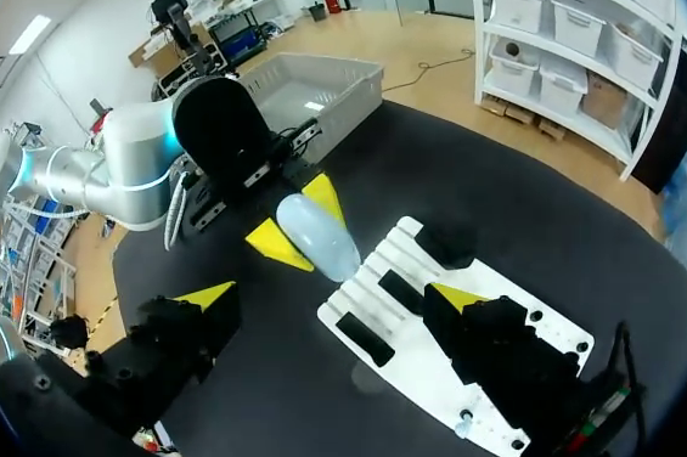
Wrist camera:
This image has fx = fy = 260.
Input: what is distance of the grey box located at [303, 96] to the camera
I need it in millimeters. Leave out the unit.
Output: 550
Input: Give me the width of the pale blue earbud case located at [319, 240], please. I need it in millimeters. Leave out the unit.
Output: 25
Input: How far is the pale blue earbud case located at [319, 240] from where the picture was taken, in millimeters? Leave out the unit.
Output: 123
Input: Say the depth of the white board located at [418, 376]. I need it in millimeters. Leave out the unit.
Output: 197
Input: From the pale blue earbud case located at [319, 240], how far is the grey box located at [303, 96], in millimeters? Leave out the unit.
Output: 501
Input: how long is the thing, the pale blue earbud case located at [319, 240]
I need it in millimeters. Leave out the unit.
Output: 55
